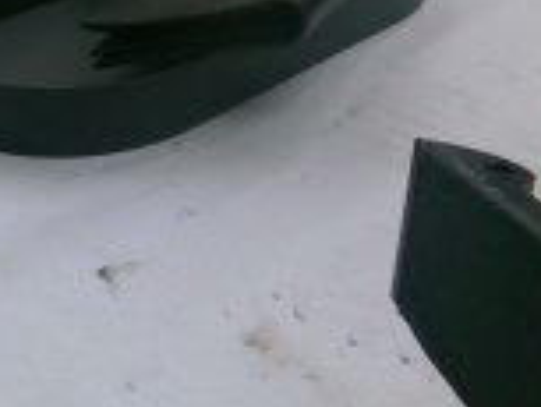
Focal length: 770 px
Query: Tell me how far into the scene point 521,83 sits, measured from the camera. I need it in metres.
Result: 0.355
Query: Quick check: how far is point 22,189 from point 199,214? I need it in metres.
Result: 0.064
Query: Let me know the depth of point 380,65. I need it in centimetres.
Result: 36.0
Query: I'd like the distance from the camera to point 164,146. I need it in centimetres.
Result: 29.3
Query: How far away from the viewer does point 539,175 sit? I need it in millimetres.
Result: 301
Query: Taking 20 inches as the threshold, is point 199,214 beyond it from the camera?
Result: No.
